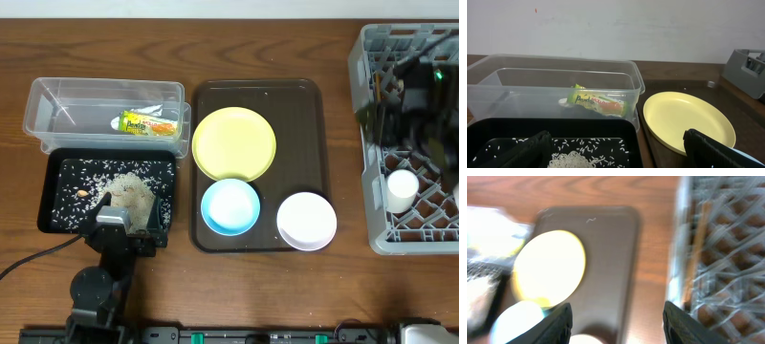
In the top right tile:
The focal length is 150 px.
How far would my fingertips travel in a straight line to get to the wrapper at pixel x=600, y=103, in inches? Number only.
6.8
